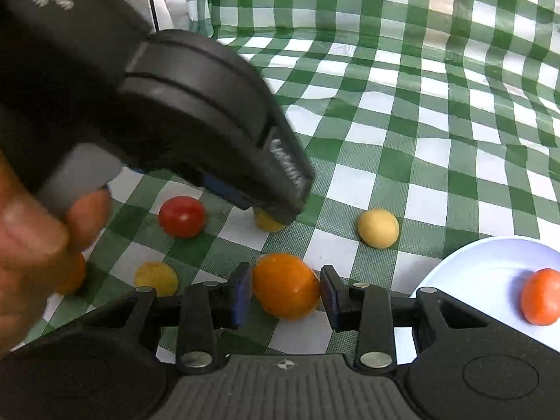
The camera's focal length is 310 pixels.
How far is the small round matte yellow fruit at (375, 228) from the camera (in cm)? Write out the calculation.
True span ~ 2.8 cm
Edges: (358, 230), (399, 226)
Span in pixels = sqrt((399 - 358)**2 + (230 - 226)**2) = 41 px
Distance = focal length * true span / span in pixels = 310 * 2.8 / 41 = 21.2 cm
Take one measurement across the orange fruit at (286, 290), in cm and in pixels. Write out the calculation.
True span ~ 3.1 cm
Edges: (286, 253), (286, 318)
Span in pixels = 318 - 253 = 65 px
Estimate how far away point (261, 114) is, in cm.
7.6
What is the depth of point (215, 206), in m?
0.223
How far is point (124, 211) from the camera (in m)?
0.220
